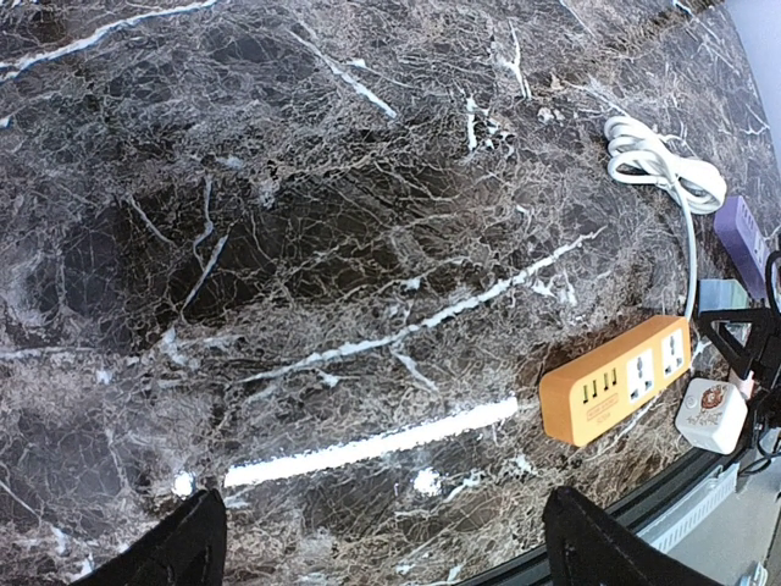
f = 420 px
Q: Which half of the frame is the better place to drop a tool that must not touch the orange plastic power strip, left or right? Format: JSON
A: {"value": "left"}
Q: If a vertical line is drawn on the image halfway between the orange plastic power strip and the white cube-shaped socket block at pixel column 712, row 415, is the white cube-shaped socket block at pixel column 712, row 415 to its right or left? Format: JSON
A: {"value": "right"}
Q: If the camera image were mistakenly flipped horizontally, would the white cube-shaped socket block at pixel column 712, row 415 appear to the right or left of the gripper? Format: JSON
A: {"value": "left"}
